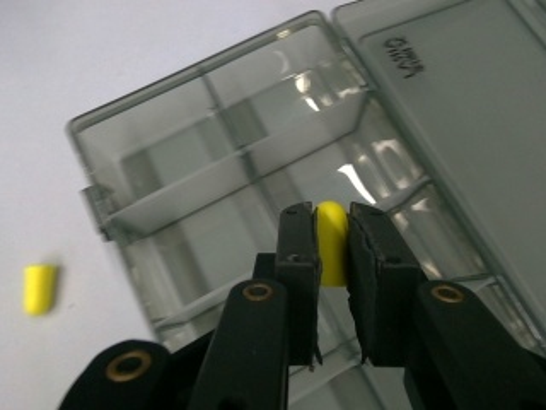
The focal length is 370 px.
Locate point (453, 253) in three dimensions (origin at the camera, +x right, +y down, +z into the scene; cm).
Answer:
(9.1, 2.5, 18.3)

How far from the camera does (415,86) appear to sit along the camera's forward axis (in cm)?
20.0

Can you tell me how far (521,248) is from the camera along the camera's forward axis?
18.0 cm

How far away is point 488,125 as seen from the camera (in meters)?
0.198

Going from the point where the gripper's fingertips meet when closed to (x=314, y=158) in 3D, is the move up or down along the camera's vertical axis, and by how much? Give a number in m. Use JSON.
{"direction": "up", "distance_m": 0.032}

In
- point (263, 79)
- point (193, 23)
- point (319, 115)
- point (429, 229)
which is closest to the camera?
point (319, 115)

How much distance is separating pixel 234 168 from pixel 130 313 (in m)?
0.090

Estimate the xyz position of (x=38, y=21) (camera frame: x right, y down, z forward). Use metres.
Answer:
(-0.145, -0.114, 0.237)

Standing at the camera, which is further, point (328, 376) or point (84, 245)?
point (84, 245)

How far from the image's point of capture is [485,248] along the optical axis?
0.149 m

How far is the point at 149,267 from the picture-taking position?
19.3 centimetres

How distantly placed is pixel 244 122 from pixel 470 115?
12.6cm

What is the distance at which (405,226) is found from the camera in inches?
7.39

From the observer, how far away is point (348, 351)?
17.5 centimetres

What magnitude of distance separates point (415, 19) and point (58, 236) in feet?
0.757

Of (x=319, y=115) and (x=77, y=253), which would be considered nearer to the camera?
(x=319, y=115)

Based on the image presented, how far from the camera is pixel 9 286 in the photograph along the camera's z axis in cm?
19.6

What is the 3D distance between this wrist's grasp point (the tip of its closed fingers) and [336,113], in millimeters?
79

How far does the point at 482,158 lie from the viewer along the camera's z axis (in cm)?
19.4

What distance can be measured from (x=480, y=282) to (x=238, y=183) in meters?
0.119

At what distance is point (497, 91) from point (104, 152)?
0.217m

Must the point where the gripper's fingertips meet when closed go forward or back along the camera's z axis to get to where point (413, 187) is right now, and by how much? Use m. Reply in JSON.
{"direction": "forward", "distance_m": 0.044}

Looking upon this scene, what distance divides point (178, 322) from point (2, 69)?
0.186 metres

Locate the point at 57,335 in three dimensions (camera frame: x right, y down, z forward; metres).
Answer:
(-0.106, 0.065, 0.188)

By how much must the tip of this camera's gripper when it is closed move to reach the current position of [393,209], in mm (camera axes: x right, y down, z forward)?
(48, -4, 78)

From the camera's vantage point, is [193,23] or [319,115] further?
[193,23]

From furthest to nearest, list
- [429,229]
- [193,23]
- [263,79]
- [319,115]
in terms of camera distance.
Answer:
[193,23], [263,79], [429,229], [319,115]
